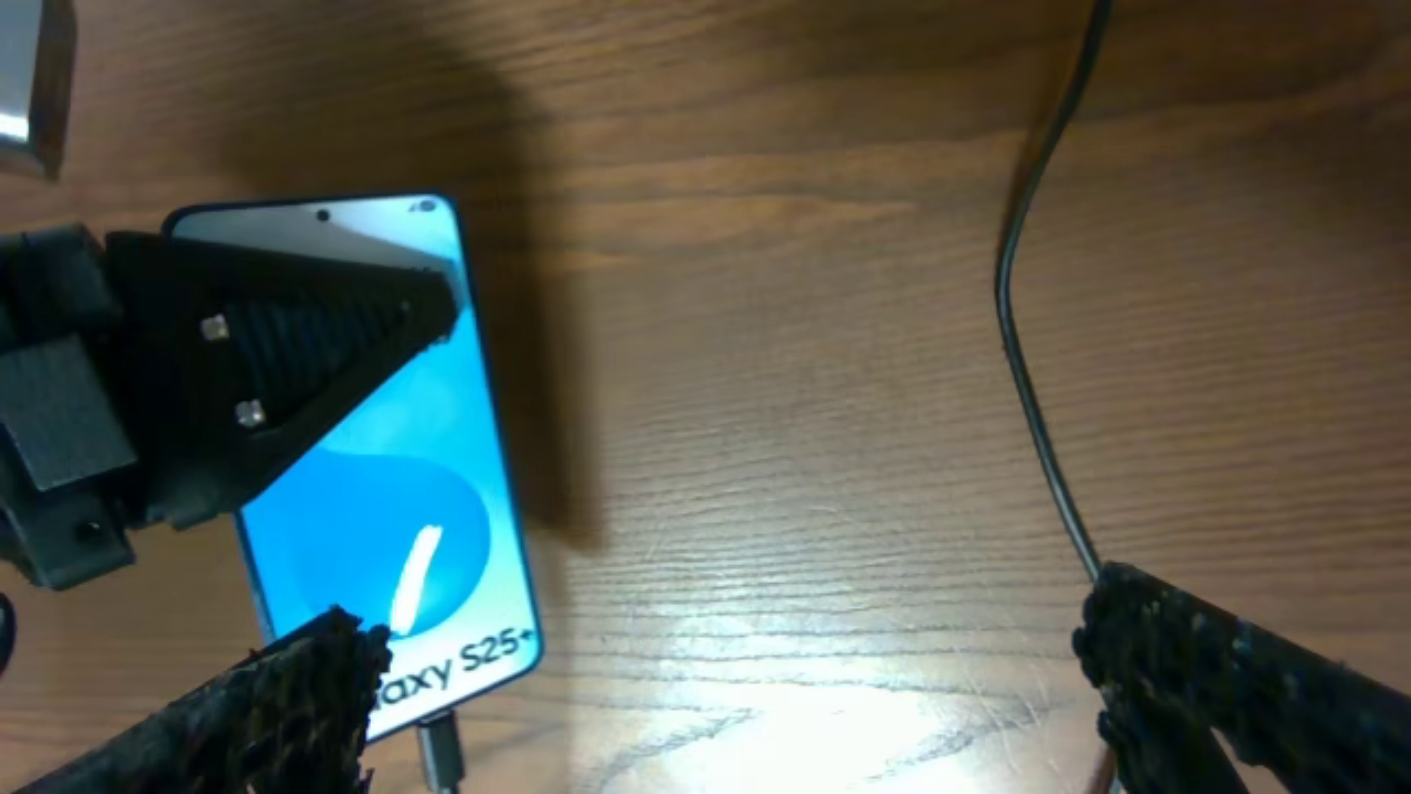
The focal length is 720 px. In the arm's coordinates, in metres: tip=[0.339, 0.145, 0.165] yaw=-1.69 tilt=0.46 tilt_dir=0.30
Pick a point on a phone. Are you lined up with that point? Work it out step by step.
Phone: at (380, 530)
Where the gripper would land: (794, 480)
Offset right in the picture ≈ -0.116 m
Offset up in the picture ≈ -0.008 m
Picture right, in the arm's axes = (cos(yaw), sin(yaw)) = (cos(-1.69), sin(-1.69)) = (-0.119, -0.993)
Picture up, in the arm's axes = (-sin(yaw), cos(yaw)) = (0.993, -0.119)
Move = offset right · picture right + offset up · picture up = -0.116 · (-0.119, -0.993) + (-0.008) · (0.993, -0.119) = (0.006, 0.116) m
New position = tip + move = (0.339, 0.145) + (0.006, 0.116) = (0.345, 0.261) m
Length of the move = √(0.006² + 0.116²) = 0.116 m
Lined up (within 0.02 m)? 0.116 ≥ 0.02, so no
